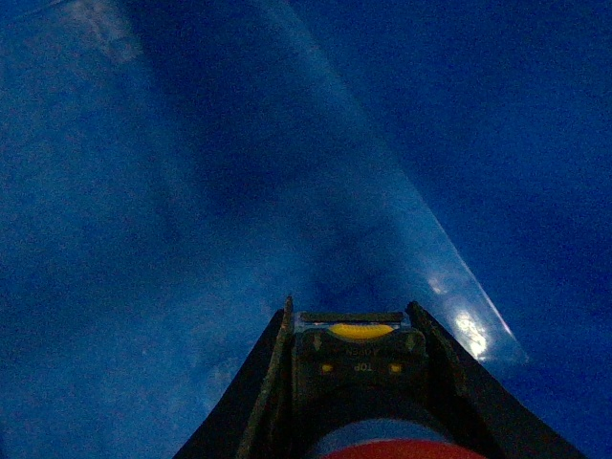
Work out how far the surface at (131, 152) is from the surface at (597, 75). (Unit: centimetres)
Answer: Looks like 27 centimetres.
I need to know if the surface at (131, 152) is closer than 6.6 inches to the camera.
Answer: No
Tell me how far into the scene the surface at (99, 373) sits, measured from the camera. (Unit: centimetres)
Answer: Approximately 22 centimetres.
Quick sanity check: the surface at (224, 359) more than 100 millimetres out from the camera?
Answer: Yes
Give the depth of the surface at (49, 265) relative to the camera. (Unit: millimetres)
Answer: Its depth is about 246 millimetres.
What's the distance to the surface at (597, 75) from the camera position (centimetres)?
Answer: It's roughly 10 centimetres from the lens.
